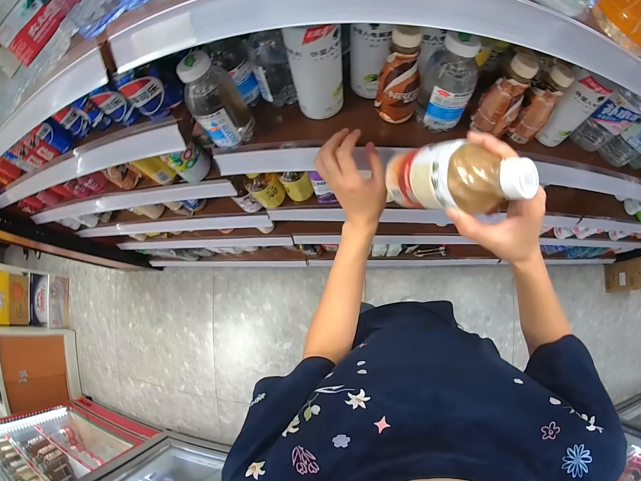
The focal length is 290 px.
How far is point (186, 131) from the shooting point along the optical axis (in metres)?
0.355

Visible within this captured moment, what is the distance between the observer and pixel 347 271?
16.07 inches

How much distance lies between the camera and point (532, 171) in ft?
0.542

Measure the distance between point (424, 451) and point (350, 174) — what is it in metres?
0.307

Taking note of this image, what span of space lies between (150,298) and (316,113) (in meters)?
1.849

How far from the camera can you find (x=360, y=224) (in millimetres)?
393

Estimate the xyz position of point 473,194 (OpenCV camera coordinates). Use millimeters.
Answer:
(120, -38, 207)

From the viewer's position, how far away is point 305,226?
1.052 metres

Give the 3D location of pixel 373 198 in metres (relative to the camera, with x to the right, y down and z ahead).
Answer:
(0.069, -0.055, 0.380)

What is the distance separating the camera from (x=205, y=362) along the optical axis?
159.6 centimetres

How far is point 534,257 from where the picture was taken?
0.236m

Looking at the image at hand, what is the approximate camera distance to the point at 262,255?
149.8cm

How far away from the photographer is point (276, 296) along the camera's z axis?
157.0cm

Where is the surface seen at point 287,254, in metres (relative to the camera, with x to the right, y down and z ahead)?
(-0.153, 0.062, 1.378)

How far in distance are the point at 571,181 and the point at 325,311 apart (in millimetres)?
786

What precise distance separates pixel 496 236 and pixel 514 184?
7.3cm
